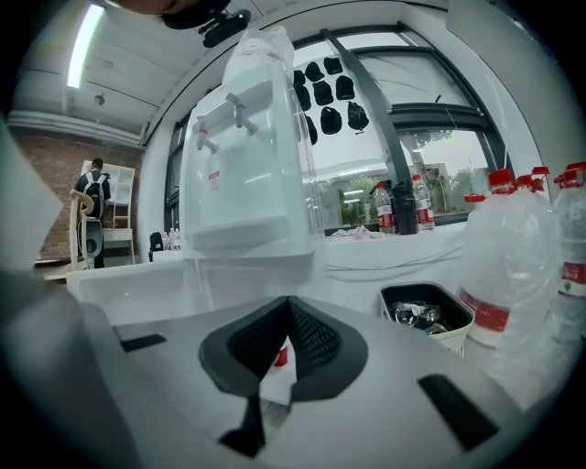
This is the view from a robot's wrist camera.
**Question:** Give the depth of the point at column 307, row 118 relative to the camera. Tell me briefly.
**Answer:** The point at column 307, row 118 sits 815 mm from the camera.

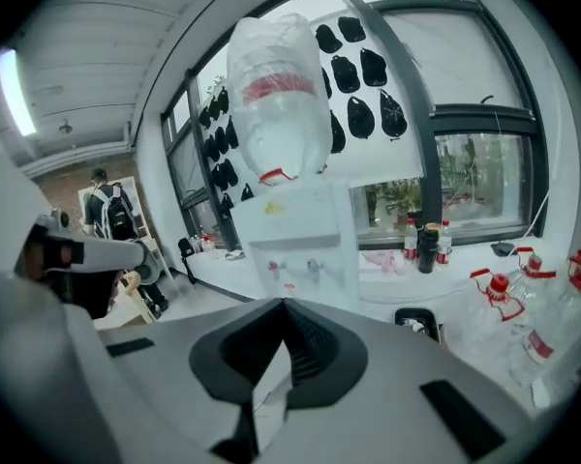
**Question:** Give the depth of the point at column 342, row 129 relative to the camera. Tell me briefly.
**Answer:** The point at column 342, row 129 sits 703 mm from the camera.

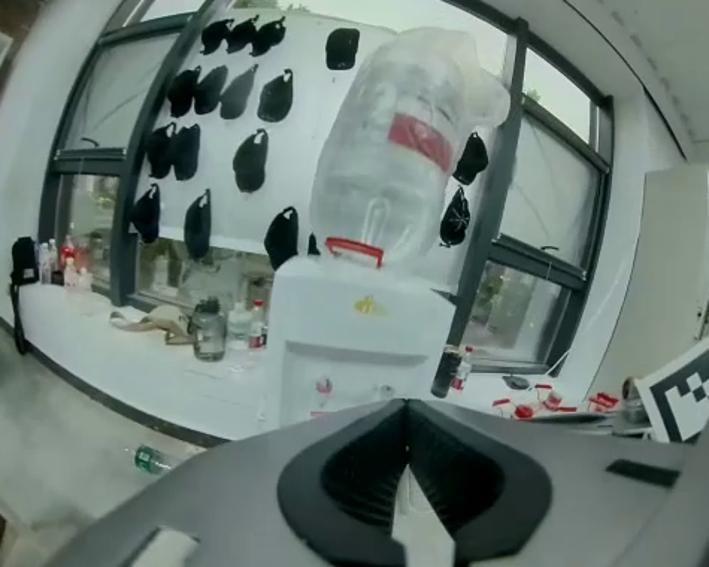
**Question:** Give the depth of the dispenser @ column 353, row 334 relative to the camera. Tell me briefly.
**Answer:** The dispenser @ column 353, row 334 sits 338 mm from the camera.

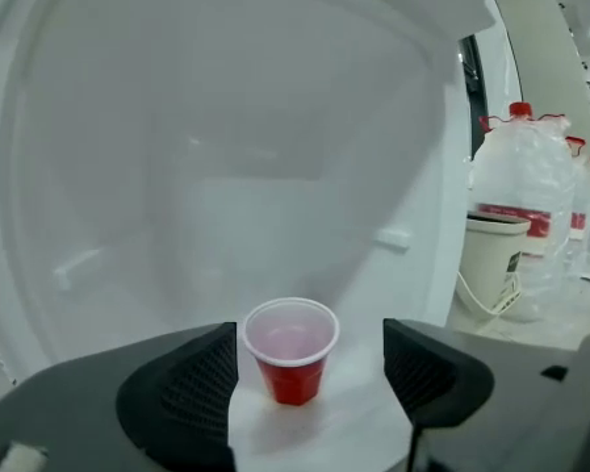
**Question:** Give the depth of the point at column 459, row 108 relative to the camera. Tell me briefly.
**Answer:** The point at column 459, row 108 sits 104 mm from the camera.

